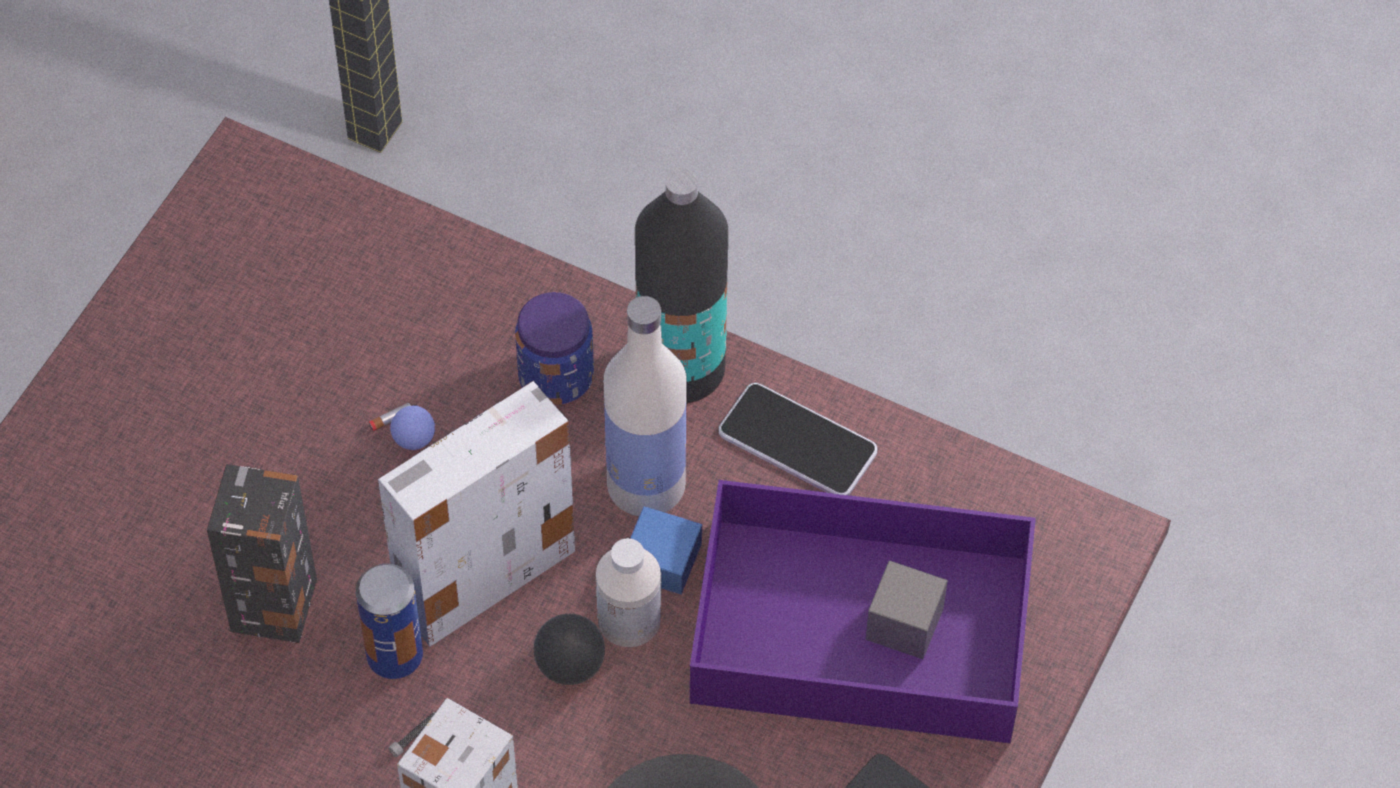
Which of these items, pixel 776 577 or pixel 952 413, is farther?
pixel 952 413

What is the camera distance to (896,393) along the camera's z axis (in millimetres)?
4410

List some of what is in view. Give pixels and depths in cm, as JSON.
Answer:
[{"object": "ball", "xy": [569, 649], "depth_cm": 306.1}]

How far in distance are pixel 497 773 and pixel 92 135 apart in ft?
6.586

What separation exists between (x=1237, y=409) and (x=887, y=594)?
141.8cm

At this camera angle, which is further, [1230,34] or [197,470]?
[1230,34]

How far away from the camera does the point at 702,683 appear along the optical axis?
120.67 inches

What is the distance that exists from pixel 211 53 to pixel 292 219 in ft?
4.508

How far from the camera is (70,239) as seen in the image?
453.4cm

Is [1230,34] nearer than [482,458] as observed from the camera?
No

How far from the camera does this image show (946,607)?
3156 millimetres

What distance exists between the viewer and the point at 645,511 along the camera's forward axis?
124.71 inches

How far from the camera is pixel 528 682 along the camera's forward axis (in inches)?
122.58

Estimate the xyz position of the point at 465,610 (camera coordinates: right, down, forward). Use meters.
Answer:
(-0.220, 0.203, 3.126)

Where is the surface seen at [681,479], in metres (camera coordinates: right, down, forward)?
(-0.018, 0.082, 3.193)

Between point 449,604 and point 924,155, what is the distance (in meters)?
1.701

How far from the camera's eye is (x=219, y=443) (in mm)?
3251

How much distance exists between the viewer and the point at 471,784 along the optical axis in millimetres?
2826
